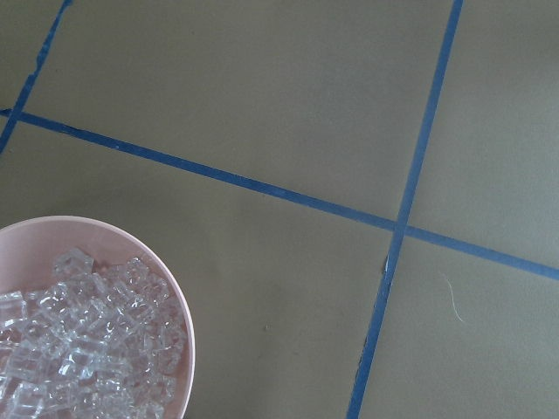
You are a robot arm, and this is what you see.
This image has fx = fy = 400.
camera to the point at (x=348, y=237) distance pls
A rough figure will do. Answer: ~38 centimeters
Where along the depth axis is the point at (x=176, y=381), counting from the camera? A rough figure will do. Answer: ~32 centimeters
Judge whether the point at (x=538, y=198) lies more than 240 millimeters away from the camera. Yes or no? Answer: Yes
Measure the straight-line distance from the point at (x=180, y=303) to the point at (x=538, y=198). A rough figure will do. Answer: ~35 centimeters
